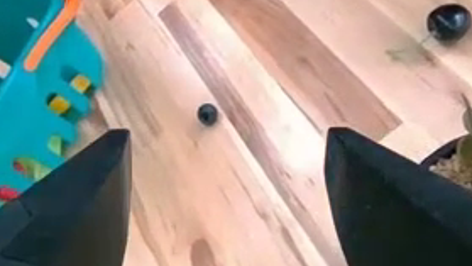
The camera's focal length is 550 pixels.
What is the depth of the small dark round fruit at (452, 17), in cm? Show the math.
True size ≈ 2.6 cm
Edges: (433, 37), (464, 6)
Size in pixels = √((464 - 433)² + (37 - 6)²) = 44 px
Distance from the camera = focal length · true size / size in pixels = 550 · 2.6 / 44 = 32.5 cm
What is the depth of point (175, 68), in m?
0.459
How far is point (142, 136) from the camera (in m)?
0.439
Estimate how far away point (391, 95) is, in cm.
34.9
